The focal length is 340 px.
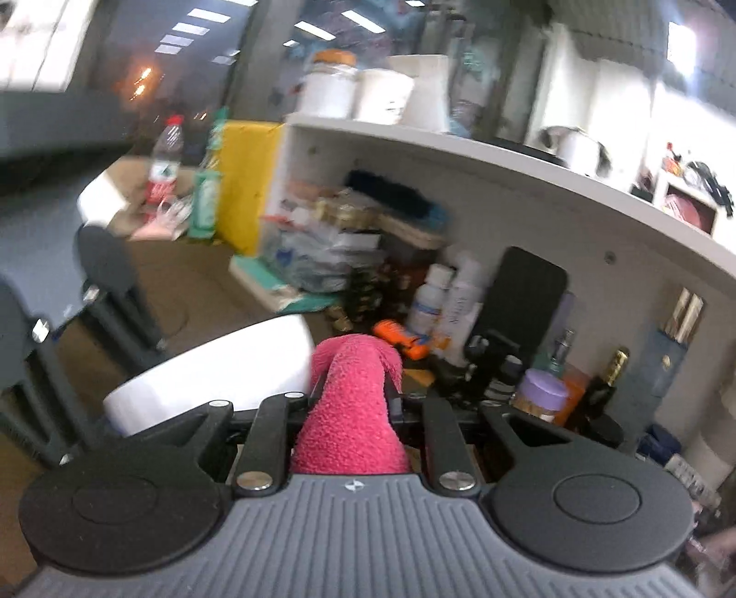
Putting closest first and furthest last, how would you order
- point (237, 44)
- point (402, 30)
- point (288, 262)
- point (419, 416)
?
1. point (419, 416)
2. point (288, 262)
3. point (237, 44)
4. point (402, 30)

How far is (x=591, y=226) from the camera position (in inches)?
13.20

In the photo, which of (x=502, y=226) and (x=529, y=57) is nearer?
(x=502, y=226)

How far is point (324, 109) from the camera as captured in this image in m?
0.428

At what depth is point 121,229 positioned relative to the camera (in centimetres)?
49.5

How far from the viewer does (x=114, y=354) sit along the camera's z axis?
14.7 centimetres

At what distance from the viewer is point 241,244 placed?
541mm

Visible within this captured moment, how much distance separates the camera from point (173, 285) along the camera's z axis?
1.276 ft

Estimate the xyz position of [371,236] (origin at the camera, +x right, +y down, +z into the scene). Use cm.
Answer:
(2.2, -8.6, 44.3)

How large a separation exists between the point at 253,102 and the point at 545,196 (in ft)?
3.226

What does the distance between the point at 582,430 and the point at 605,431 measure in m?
0.026

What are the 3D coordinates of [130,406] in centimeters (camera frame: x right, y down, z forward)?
(-9.5, 4.4, 11.9)

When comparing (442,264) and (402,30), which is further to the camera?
(402,30)

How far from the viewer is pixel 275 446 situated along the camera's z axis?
70mm

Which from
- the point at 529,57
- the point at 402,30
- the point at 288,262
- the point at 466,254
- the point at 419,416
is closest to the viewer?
the point at 419,416

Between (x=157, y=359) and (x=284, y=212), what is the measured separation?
1.169ft

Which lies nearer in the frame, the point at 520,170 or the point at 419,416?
the point at 419,416

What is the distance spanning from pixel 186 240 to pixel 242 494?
0.576m

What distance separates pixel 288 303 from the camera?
39.9 centimetres

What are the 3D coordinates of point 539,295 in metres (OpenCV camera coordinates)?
(0.161, -0.006, 0.270)

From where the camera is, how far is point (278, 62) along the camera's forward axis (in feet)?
3.039

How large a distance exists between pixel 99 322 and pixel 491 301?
30.3cm

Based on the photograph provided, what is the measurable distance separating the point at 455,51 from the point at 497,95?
610 mm
